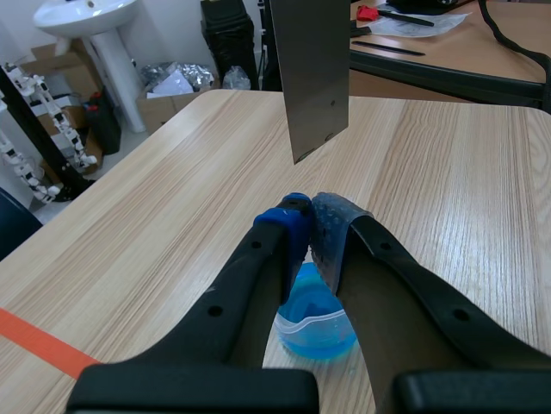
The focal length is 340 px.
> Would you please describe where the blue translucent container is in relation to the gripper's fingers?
The blue translucent container is on the table, beneath and partly behind the gripper's fingers.
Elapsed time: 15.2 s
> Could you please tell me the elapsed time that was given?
15.2 s
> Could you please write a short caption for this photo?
A black gripper reaches over a light wood-grain table in a cluttered room.
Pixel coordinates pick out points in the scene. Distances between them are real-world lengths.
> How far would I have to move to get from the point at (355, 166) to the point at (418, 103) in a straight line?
About 7.8 inches.
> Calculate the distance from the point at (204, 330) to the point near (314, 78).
About 5.4 inches.
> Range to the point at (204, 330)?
About 2.5 inches.
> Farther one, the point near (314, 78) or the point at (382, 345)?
The point near (314, 78).
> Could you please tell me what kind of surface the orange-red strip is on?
A light wood-grain tabletop
